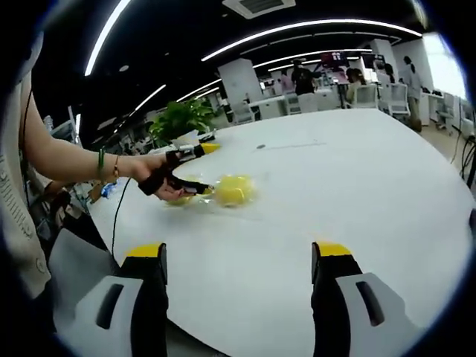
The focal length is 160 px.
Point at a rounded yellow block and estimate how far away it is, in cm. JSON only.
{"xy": [233, 190], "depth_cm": 33.0}
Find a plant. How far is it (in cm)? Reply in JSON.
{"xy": [189, 115], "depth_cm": 76.5}
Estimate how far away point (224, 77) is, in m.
5.019
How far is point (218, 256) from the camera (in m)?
0.232
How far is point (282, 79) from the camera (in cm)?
416.9
